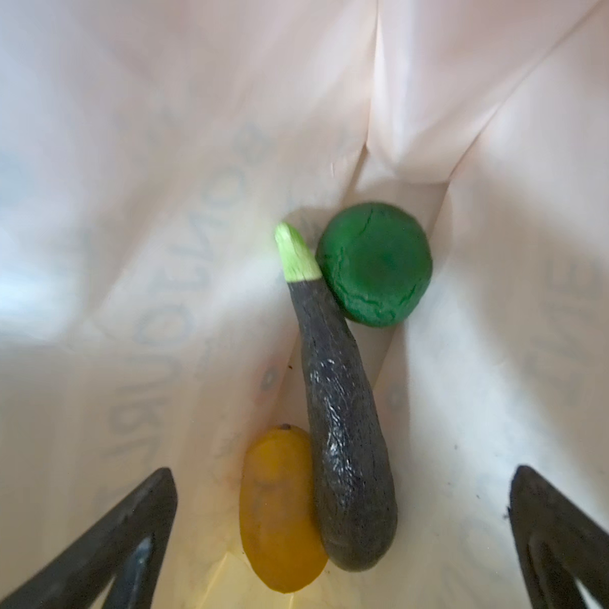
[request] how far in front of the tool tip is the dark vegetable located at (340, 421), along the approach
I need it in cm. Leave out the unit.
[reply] 6.8
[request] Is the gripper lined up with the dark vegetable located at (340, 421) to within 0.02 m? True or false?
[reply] False.
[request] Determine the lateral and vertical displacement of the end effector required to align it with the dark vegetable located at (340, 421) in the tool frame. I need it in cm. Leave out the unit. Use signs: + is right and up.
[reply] 0.4, -4.5
